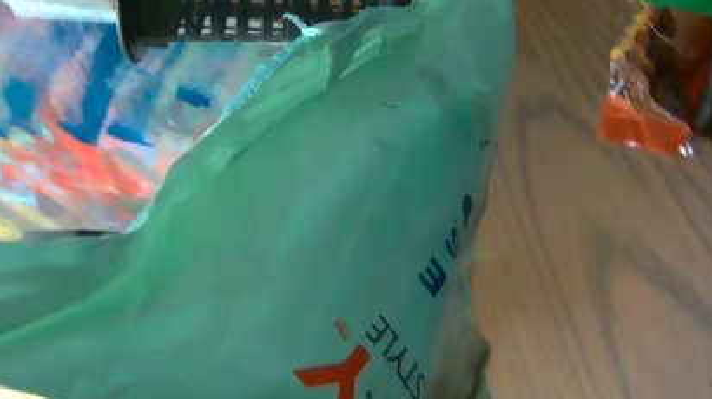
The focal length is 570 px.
[INFO] the spot at pixel [127, 87] distance from viewpoint: 0.95 m.
[INFO] the spot at pixel [122, 111] range from camera: 0.98 m.
[INFO] farther of the spot at pixel [112, 196] and the spot at pixel [650, 344]: The spot at pixel [112, 196].
[INFO] distance the spot at pixel [568, 314] to the spot at pixel [650, 6]: 0.15 m.
[INFO] 3D dist the spot at pixel [507, 127] to the spot at pixel [127, 87]: 0.78 m.
[INFO] distant one of the spot at pixel [507, 127], the spot at pixel [568, 314]: The spot at pixel [507, 127].
[INFO] the spot at pixel [650, 6] distance from lens: 0.20 m.
[INFO] straight-line distance the spot at pixel [122, 111] to the spot at pixel [112, 196]: 0.21 m.
